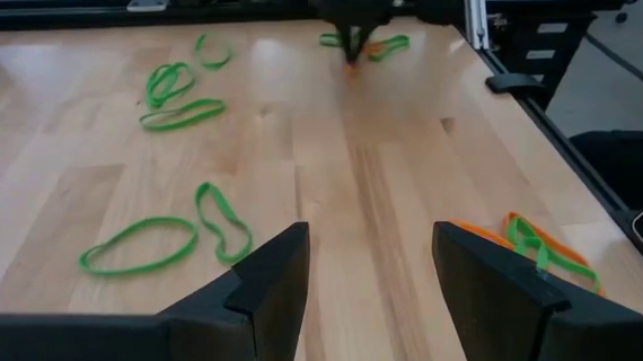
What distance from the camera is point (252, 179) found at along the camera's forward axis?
29.4 centimetres

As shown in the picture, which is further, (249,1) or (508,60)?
(508,60)

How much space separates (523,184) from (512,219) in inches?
1.84

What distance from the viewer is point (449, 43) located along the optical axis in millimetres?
461

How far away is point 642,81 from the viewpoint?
186.5 cm

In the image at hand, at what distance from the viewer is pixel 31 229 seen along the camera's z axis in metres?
0.26

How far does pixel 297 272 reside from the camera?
0.09 metres

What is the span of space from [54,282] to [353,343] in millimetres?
189

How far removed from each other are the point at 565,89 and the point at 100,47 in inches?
81.10

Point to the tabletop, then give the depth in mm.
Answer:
(351,100), 371 mm

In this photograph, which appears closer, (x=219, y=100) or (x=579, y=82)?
(x=219, y=100)

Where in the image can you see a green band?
[386,46]

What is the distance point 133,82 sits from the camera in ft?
1.32

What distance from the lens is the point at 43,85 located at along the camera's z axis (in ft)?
1.31

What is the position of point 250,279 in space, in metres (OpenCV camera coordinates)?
(-0.013, 0.019, 0.071)

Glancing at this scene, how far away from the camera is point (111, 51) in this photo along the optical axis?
1.490 ft

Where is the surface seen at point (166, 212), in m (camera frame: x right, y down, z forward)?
(-0.113, 0.024, 0.272)

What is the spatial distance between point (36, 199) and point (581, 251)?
15.62 inches

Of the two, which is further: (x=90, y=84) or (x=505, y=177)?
(x=90, y=84)
